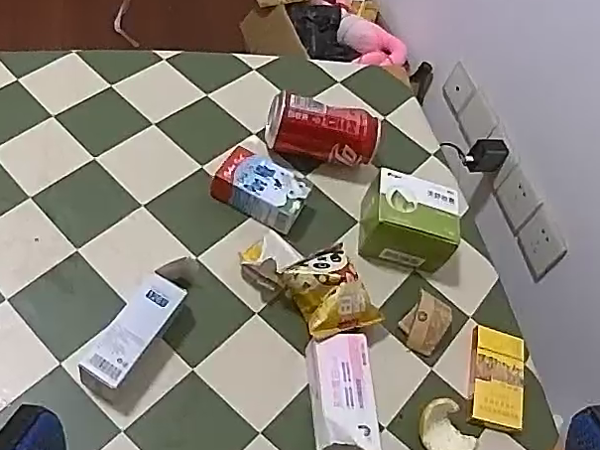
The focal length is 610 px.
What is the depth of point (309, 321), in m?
0.53
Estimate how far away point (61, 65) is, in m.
0.64
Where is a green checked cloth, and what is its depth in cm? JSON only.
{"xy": [78, 164], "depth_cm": 56.8}
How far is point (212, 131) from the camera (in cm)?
64.3
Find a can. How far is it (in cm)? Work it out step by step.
Pixel: (309, 128)
Endpoints: (269, 119), (377, 144)
Apparent span = √((377 - 269)² + (144 - 119)²) = 111 px
Physical span ≈ 11.6 cm
Depth = focal length × physical span / apparent span = 610 × 11.6 / 111 = 63.7 cm
